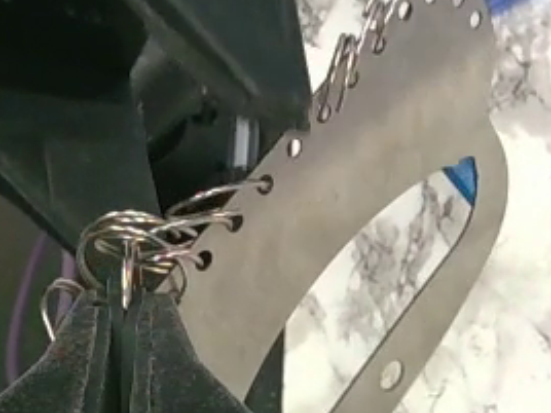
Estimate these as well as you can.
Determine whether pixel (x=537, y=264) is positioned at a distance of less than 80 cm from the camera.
yes
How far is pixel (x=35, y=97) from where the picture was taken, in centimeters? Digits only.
20.9
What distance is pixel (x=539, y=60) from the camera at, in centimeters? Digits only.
54.3
